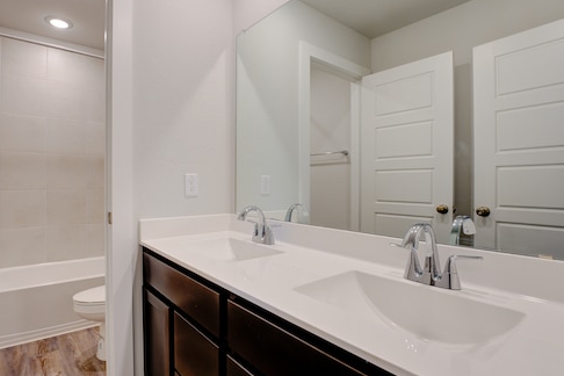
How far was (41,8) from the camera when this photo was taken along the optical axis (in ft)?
6.74

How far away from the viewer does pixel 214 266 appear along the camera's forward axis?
3.51 feet

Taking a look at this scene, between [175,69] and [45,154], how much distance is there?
183cm

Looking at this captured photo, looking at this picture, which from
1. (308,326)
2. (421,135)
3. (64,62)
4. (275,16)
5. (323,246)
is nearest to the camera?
(308,326)

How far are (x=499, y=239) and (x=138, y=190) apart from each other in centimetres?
141

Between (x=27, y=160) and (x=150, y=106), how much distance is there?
5.92ft

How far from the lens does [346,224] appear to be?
1275mm

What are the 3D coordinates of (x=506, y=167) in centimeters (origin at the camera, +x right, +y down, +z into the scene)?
(60, -6, 91)

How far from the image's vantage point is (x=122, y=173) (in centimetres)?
140

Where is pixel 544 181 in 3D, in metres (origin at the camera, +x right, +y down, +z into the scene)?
(0.66, -0.02, 0.86)

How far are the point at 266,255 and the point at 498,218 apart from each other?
84 cm

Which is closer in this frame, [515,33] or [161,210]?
[515,33]

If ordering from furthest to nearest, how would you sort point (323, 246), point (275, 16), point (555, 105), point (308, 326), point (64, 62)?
point (64, 62), point (275, 16), point (323, 246), point (555, 105), point (308, 326)

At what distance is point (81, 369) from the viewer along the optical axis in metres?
1.76

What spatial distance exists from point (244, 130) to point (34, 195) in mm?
2080

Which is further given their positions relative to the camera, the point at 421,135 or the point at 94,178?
the point at 94,178

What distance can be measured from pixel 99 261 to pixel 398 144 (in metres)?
2.79

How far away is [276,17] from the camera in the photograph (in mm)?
1569

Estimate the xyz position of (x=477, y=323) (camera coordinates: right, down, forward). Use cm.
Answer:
(45, 32, 79)

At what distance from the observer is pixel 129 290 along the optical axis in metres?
1.46

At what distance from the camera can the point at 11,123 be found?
7.79 feet

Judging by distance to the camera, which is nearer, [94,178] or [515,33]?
[515,33]

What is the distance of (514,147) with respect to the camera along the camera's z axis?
896 mm
